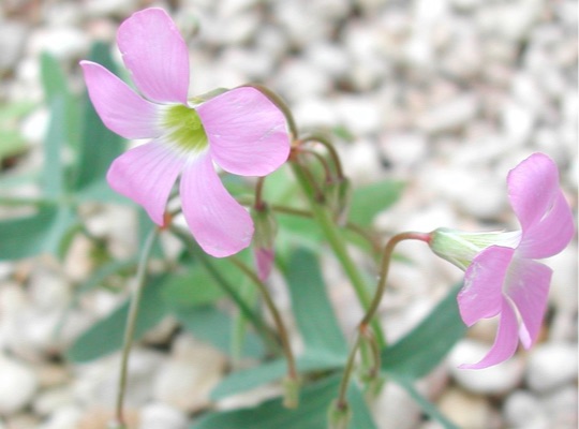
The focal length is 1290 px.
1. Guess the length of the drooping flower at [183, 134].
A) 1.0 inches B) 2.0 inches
A) 1.0 inches
